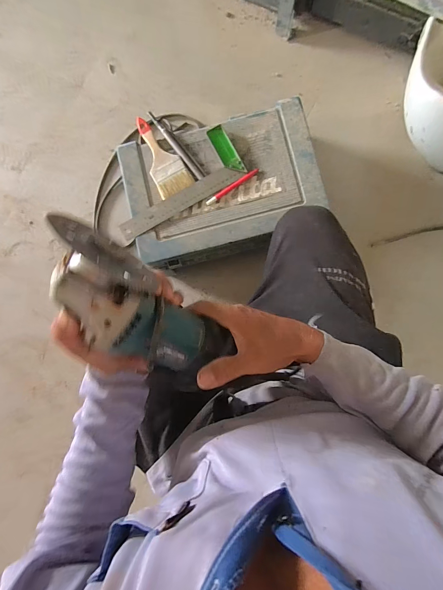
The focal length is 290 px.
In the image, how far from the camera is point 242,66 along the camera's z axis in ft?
2.52

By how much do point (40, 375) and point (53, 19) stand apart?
0.99 metres

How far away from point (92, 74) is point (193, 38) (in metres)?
0.30

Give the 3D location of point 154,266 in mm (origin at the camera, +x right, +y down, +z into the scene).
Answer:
(-151, -65, 643)

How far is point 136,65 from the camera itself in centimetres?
79.6

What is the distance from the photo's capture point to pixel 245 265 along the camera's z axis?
2.392 ft

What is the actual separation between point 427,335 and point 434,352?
0.04 m

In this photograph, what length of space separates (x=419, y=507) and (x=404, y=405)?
13.1 centimetres

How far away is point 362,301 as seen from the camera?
0.45 meters

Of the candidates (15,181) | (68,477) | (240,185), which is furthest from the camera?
(15,181)

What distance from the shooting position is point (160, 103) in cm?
78.6

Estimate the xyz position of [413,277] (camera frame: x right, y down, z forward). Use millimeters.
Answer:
(476, -44, 711)

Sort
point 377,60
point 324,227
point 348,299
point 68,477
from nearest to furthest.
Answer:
point 68,477, point 348,299, point 324,227, point 377,60

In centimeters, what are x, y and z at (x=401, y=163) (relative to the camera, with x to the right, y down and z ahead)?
(44.8, -32.7, 71.4)

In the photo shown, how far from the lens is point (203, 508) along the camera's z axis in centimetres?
22.2

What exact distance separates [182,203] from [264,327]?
427 mm

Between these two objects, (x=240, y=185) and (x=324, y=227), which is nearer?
(x=324, y=227)

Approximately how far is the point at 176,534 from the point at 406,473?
6.95 inches

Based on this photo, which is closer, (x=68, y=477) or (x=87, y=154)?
(x=68, y=477)

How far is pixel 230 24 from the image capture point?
0.77 meters

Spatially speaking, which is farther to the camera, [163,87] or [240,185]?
[163,87]

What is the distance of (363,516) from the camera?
0.18 meters

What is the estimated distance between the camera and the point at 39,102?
2.652 ft
